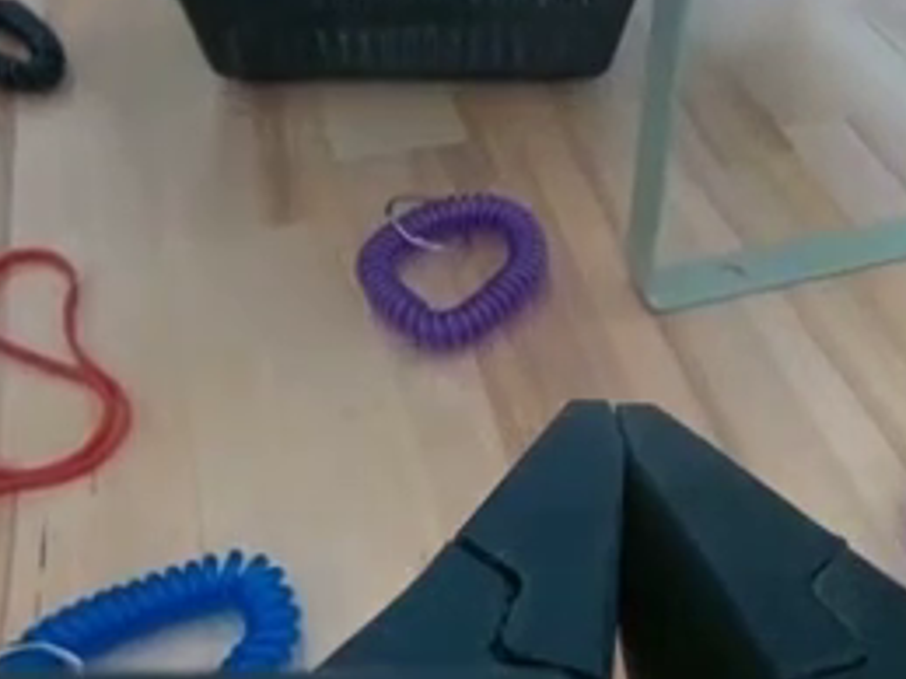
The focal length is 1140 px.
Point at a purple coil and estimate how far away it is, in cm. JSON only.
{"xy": [456, 215], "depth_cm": 31.6}
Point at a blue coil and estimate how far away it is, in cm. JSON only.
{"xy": [225, 582], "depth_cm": 22.6}
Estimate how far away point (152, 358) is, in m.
0.280
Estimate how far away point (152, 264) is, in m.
0.305
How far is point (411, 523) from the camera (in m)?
0.245
